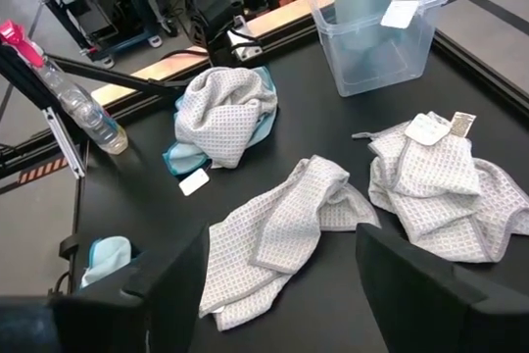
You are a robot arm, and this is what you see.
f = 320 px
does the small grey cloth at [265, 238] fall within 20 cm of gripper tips no
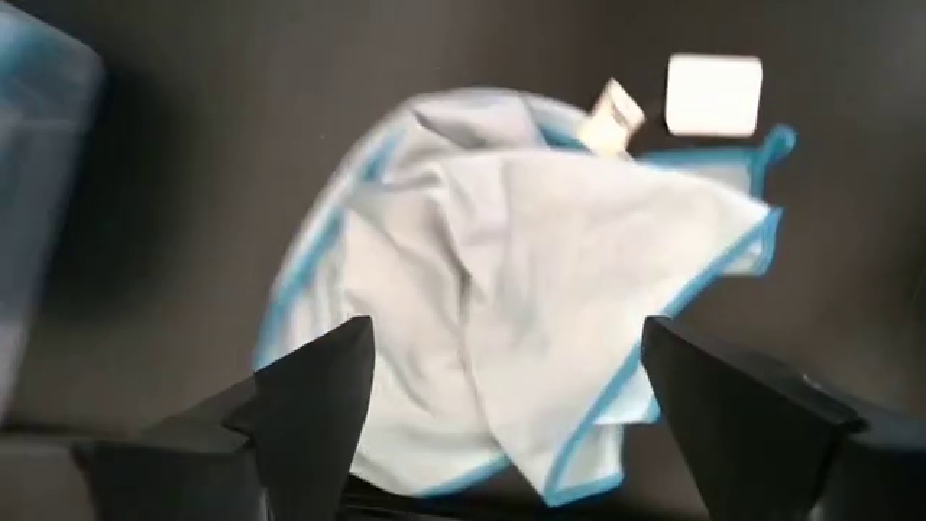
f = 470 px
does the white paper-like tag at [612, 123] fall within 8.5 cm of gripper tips no
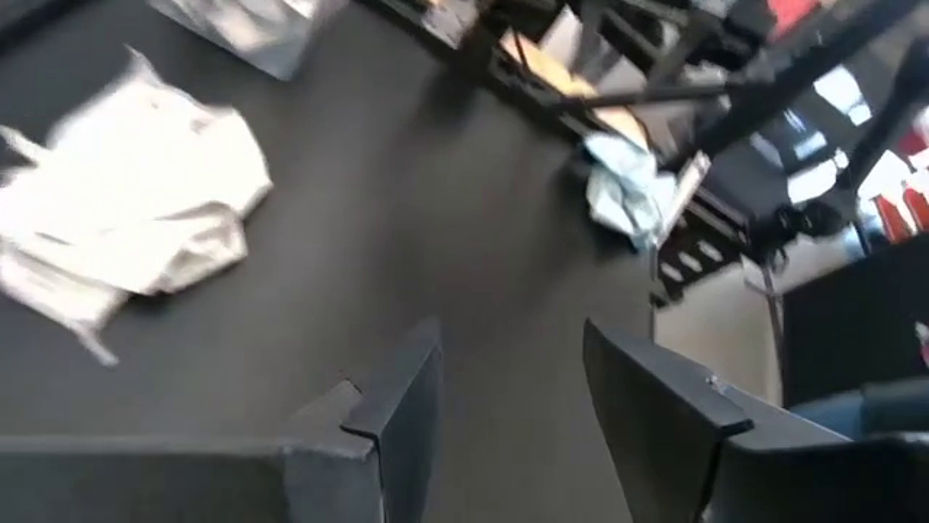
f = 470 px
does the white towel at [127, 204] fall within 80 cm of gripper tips yes
